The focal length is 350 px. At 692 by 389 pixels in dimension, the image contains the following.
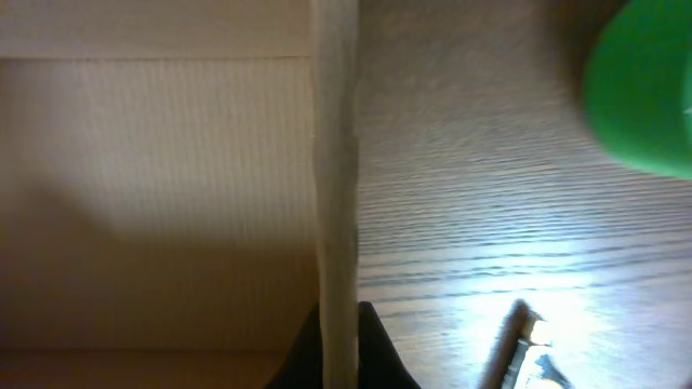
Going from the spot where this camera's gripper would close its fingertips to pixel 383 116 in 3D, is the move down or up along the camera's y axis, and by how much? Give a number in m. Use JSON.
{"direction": "up", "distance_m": 0.070}

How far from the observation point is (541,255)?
0.590 ft

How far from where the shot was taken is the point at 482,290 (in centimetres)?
18.3

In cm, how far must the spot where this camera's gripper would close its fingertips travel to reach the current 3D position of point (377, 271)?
8.4

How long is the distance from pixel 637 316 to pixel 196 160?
246 mm

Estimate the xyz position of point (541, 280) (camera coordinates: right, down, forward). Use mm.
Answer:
(102, 45, 183)

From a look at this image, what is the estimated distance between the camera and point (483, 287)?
7.20 inches

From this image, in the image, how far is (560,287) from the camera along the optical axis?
0.607 feet

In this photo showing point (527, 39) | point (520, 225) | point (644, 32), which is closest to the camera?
point (644, 32)

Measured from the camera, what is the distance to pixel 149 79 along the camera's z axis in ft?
0.503

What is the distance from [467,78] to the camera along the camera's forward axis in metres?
0.158

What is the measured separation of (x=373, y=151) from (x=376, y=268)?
0.193 feet

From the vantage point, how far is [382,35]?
15.2cm

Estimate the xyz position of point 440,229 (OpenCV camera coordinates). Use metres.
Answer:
(0.046, 0.017, 0.174)

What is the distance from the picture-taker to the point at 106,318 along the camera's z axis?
0.589 feet

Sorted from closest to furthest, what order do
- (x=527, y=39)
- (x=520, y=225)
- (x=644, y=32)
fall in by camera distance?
(x=644, y=32) → (x=527, y=39) → (x=520, y=225)

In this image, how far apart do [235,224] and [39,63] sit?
10.8cm

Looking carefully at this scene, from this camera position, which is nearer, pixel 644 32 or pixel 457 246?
pixel 644 32

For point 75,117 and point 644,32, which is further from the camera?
point 75,117

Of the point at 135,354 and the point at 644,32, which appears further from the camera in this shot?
the point at 135,354

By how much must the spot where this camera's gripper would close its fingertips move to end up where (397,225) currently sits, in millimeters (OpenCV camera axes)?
(25, -19, 77)

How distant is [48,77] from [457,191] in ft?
0.629

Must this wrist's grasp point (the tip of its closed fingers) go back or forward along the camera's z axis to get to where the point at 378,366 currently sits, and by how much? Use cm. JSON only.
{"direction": "back", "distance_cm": 3.5}

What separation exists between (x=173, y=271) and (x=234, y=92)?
0.093m

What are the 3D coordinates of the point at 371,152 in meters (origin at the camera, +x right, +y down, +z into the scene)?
(0.011, -0.020, 0.164)

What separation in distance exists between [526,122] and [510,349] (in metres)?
0.123

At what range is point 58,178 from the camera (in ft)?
0.530
